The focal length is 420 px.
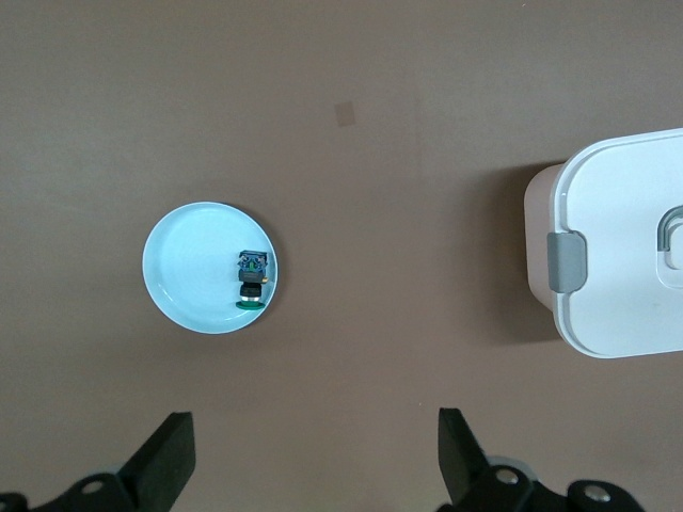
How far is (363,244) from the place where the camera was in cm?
58.0

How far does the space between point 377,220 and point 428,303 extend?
0.14 m

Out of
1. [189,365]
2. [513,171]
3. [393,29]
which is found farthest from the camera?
[189,365]

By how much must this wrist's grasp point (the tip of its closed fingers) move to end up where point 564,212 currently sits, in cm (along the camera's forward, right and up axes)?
(25.9, 23.6, 11.2)

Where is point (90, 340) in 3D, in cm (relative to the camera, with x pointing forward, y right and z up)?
(60.4, -37.5, -11.8)

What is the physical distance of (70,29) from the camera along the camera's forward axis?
52.5cm

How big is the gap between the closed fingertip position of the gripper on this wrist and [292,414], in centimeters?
50.0

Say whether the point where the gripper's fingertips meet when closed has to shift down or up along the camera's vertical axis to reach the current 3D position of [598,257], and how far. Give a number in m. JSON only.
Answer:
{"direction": "up", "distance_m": 0.065}

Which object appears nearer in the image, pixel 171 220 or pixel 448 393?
pixel 171 220

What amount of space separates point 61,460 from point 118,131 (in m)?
0.51

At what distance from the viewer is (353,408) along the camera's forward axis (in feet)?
2.06

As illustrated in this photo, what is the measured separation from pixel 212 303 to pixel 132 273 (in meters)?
0.12

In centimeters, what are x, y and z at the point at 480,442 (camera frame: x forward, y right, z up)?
(63.9, 21.1, -28.2)

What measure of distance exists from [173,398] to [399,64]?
57.6 centimetres

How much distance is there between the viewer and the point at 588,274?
0.43 m

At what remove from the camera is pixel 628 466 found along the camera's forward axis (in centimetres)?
64.9

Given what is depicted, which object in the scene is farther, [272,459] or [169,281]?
[272,459]

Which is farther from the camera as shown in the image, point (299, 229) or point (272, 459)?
point (272, 459)

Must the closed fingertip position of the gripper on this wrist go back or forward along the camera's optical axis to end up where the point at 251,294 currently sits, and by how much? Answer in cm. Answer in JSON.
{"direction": "forward", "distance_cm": 40.2}

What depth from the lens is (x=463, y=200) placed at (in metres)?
0.57

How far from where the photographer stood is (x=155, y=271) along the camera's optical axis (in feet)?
1.89

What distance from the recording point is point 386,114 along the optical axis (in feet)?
1.79

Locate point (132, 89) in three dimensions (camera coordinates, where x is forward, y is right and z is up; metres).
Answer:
(0.539, -0.279, 0.226)

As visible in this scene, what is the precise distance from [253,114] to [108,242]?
27.2cm

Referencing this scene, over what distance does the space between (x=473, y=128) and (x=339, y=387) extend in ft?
1.36

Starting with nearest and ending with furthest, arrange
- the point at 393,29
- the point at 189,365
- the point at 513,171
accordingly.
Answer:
the point at 393,29
the point at 513,171
the point at 189,365

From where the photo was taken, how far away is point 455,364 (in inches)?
24.20
